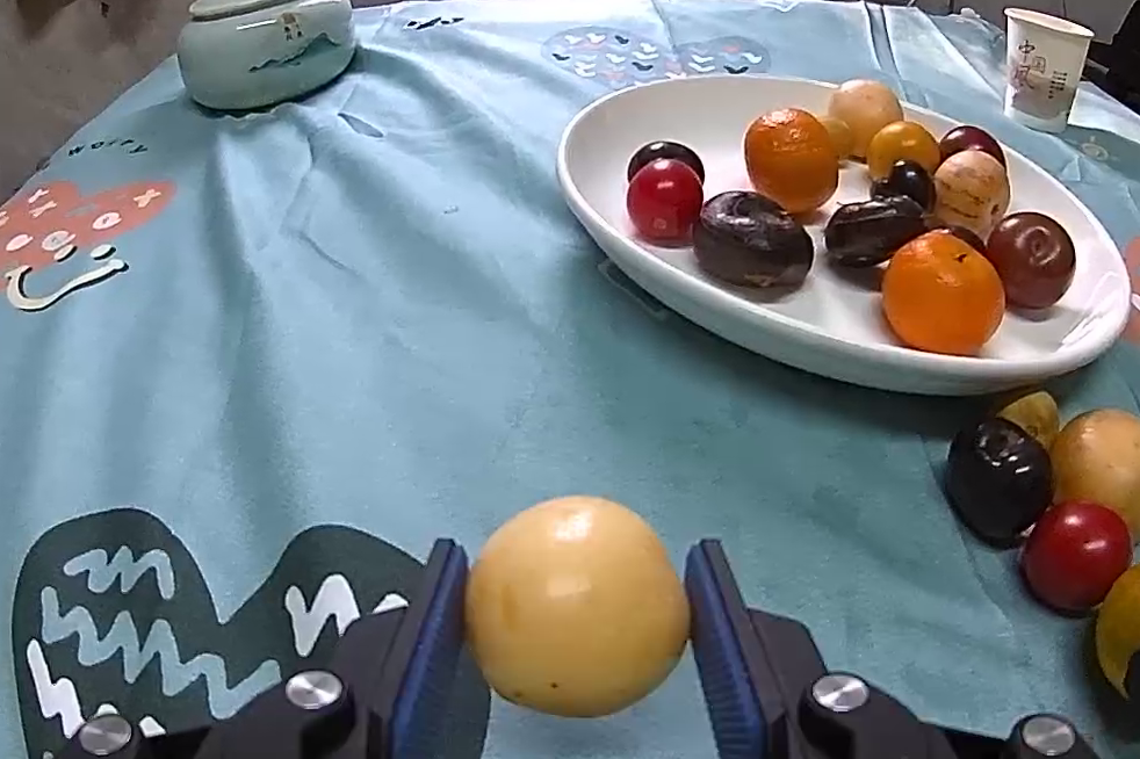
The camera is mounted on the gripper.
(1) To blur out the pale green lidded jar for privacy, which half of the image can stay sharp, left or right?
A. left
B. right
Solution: B
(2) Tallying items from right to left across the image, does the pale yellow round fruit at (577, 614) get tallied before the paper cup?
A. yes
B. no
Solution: B
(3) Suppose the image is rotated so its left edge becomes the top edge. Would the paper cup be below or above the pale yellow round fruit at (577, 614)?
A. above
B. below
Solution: B
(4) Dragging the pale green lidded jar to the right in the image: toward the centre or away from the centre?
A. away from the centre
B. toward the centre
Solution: B
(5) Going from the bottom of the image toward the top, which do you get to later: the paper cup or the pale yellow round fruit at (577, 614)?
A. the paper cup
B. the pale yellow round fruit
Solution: A
